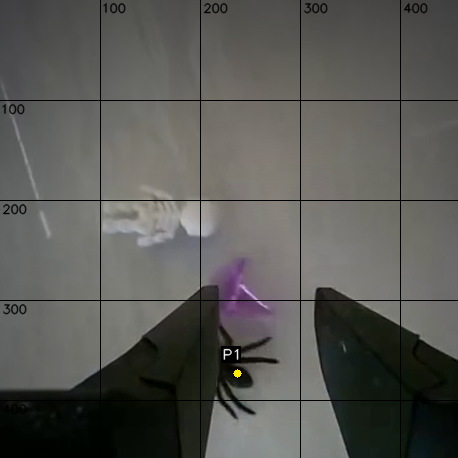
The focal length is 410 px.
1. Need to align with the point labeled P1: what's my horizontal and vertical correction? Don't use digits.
Left zero inches, down one inch.
